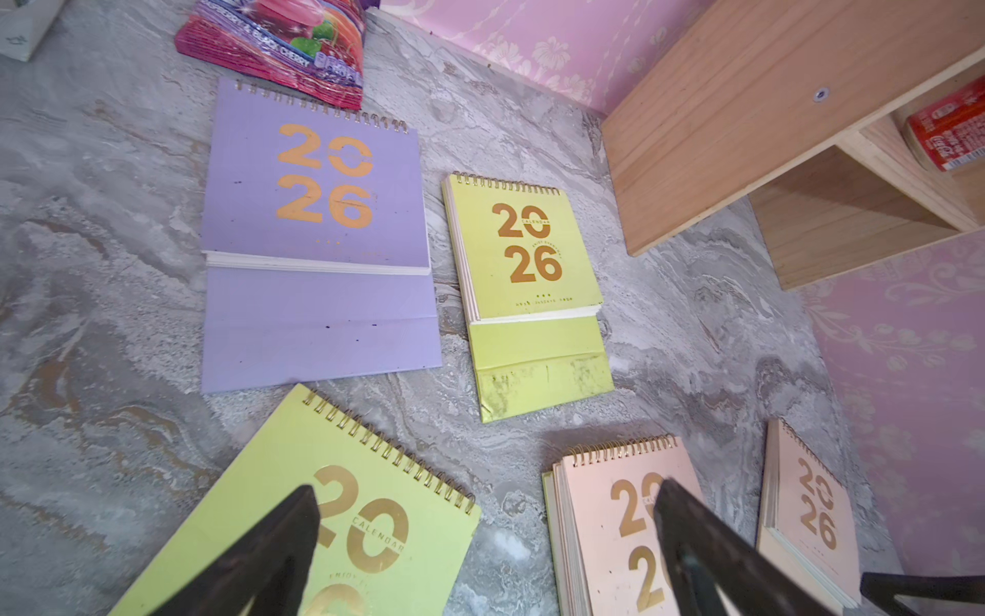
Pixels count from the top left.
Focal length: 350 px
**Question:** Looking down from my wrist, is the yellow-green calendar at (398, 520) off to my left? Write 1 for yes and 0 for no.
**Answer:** 1

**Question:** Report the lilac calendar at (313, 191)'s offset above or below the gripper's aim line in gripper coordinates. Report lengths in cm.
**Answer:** up: 4.1 centimeters

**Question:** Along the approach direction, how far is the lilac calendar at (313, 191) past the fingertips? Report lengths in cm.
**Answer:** approx. 20.7 centimeters

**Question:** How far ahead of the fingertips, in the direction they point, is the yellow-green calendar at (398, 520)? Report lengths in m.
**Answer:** approx. 0.074 meters

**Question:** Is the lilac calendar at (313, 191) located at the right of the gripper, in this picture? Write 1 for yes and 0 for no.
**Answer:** 0

